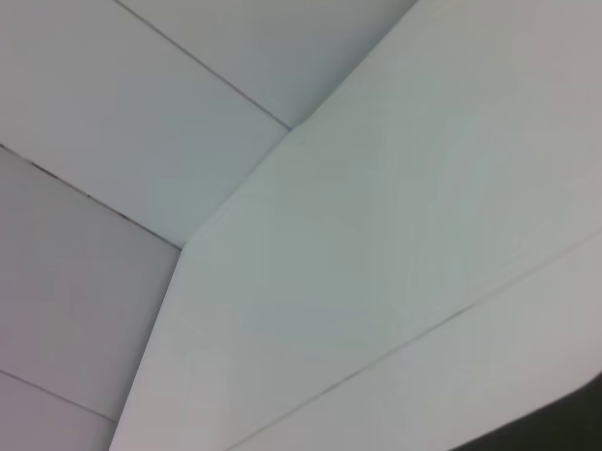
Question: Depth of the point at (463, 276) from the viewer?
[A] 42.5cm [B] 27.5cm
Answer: [A] 42.5cm

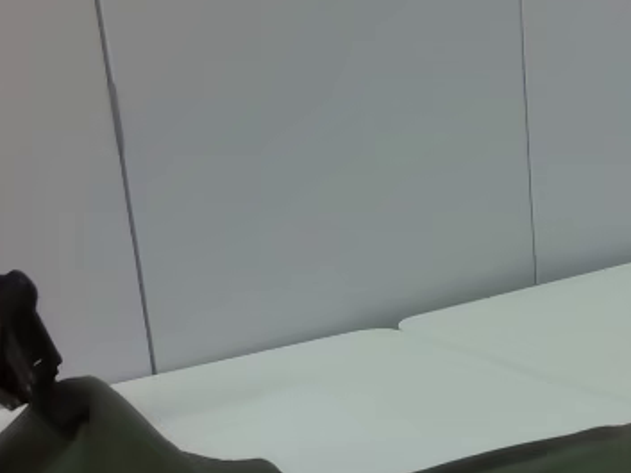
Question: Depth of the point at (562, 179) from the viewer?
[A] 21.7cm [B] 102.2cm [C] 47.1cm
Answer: [B] 102.2cm

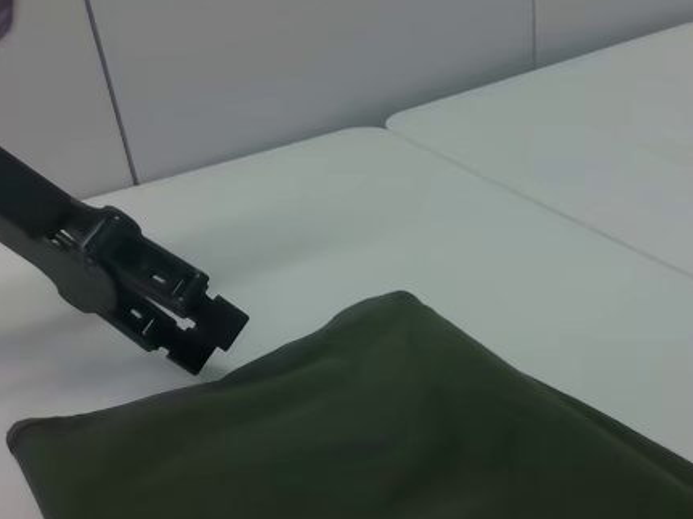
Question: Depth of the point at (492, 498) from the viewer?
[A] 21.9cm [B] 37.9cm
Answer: [B] 37.9cm

